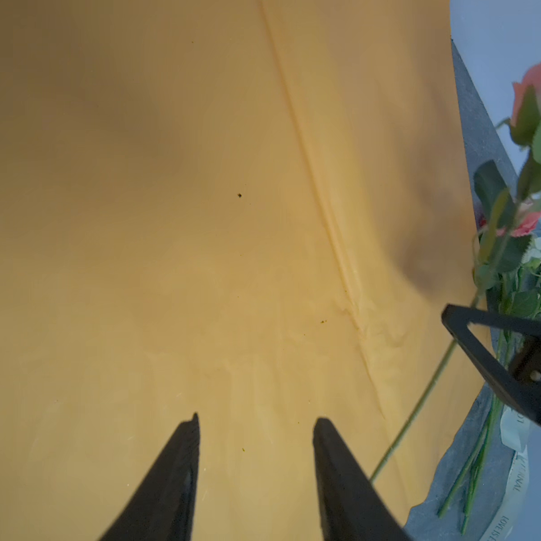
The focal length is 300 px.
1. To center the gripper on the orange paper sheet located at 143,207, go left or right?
left
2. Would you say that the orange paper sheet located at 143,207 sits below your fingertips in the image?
no
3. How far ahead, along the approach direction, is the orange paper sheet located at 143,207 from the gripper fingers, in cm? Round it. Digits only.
12
